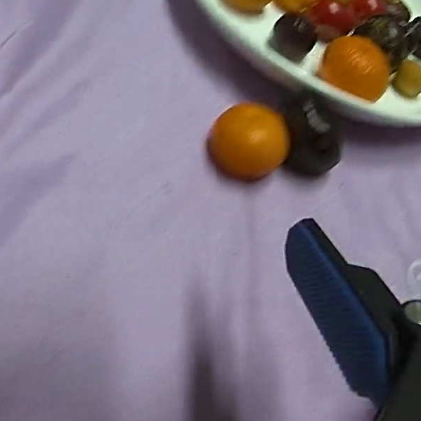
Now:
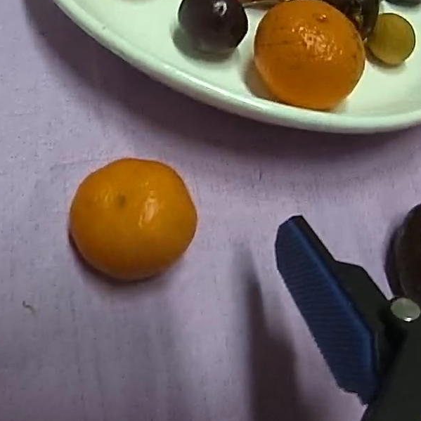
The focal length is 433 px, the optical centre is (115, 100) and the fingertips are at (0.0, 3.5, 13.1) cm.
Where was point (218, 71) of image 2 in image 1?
[296, 67]
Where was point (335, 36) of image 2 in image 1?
[373, 60]
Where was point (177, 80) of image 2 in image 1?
[276, 63]
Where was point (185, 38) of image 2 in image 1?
[275, 44]
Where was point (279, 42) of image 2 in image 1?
[337, 57]
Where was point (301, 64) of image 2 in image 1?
[349, 71]
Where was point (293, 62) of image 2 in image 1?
[344, 70]
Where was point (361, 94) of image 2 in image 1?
[385, 104]
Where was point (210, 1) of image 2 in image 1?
[294, 22]
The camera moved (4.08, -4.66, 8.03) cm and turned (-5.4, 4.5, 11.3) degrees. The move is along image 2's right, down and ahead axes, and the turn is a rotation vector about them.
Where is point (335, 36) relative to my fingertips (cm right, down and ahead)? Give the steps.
Match in image 1: (373, 60)
Lens distortion: too large to triangulate
Depth by eye ≈ 14.1 cm
Right of the camera ≈ 8.0 cm
Down from the camera ≈ -2.3 cm
Offset = (right, down, depth) − fingertips = (8.0, -2.3, 14.1) − (0.0, 3.5, 13.1) = (8.0, -5.8, 1.0) cm
Between the fingers? no
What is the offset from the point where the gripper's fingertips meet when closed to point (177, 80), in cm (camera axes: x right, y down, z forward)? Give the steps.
Match in image 1: (276, 63)
Lens distortion: noticeable, but triangulation still works here
Corrected for the turn = (276, 63) rotated by (5.4, -4.5, -11.3) degrees = (227, -4)
Disparity in y = -4 − 80 = -84 px
Pixels from centre = -4 − 100 = -104 px
Depth = (focal length × move down − pixels from centre × move ahead) ÷ disparity = (433 × (-4.66) − (-104) × 8.03) ÷ (-84) = (-2017.78 − (-835.12)) ÷ (-84) = -1182.66 ÷ (-84) = 14.1 cm
Right of the camera = (x − centre x) × depth ÷ focal length = (177 − 115) × 14.1 ÷ 433 = 2.0 cm
Down from the camera = (y − centre y) × depth ÷ focal length = (80 − 100) × 14.1 ÷ 433 = -0.7 cm
Offset = (right, down, depth) − fingertips = (2.0, -0.7, 14.1) − (0.0, 3.5, 13.1) = (2.0, -4.2, 1.0) cm
Between the fingers? no
